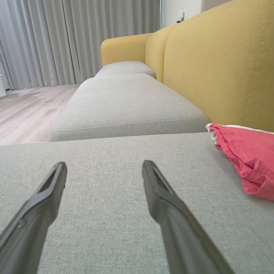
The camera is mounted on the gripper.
(1) Quick one: depth of the point at column 88, row 251? Use a full sentence.
Solution: Seen from the camera, the point at column 88, row 251 lies at a depth of 17.2 cm.
(2) Is the point at column 208, row 192 set back farther from the camera than the point at column 159, row 12? True or false?
Solution: false
(3) Could you estimate how far the point at column 71, row 81 is from the camera? Use a full sentence.
Solution: The estimated depth of the point at column 71, row 81 from the camera is 355.5 cm.
(4) I want to know how far the point at column 248, row 111 is from the camera. Use a full sentence.
Solution: The depth of the point at column 248, row 111 is 58.0 cm.
(5) Which is at less depth: the point at column 188, row 79 or the point at column 40, row 57? Use a full sentence.
Solution: Out of the point at column 188, row 79 and the point at column 40, row 57, closest to the camera is the point at column 188, row 79.
